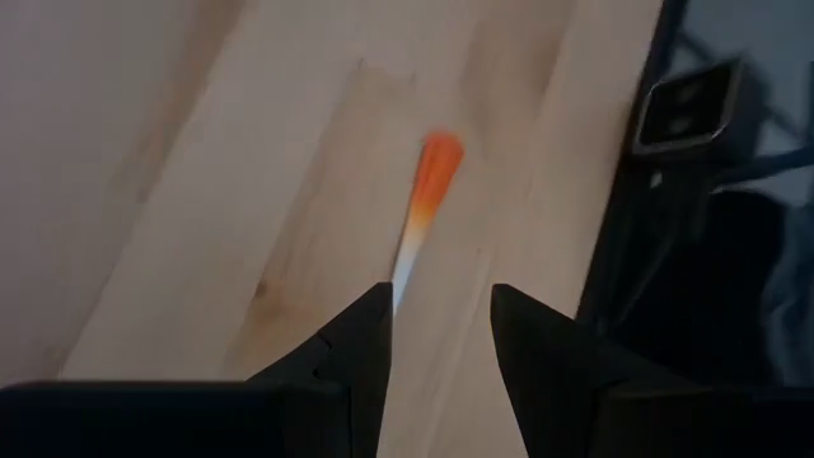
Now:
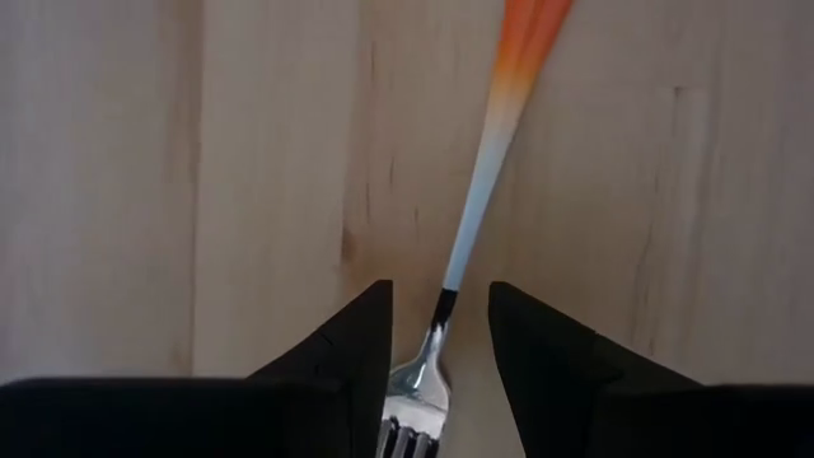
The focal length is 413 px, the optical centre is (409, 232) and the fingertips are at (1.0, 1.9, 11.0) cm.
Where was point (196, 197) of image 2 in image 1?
[142, 215]
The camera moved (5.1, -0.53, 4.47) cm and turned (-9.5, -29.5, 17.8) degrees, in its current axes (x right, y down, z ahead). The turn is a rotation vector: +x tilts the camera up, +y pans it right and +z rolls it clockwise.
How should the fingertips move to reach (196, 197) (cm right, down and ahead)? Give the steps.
Same point in image 1: (142, 215)
Lens distortion: small
With the camera's turn undone = (142, 215) rotated by (9.5, 29.5, -17.8) degrees = (378, 194)
Shift in x = 378 - 196 = 182 px
Pixels from centre = 378 - 409 = -31 px
Depth = (focal length × move right - pixels from centre × move ahead) / shift = (413 × 5.1 - (-31) × 4.47) / 182 = (2106.3 - (-138.57)) / 182 = 2244.87 / 182 = 12.3 cm
Right of the camera = (x - centre x) × depth / focal length = (196 - 409) × 12.3 / 413 = -6.3 cm
Down from the camera = (y - centre y) × depth / focal length = (197 - 232) × 12.3 / 413 = -1.0 cm
From the fingertips = (right, down, depth) - fingertips = (-6.3, -1.0, 12.3) - (1.0, 1.9, 11.0) = (-7.3, -2.9, 1.3) cm
Would the fingertips close on that exact spot? no
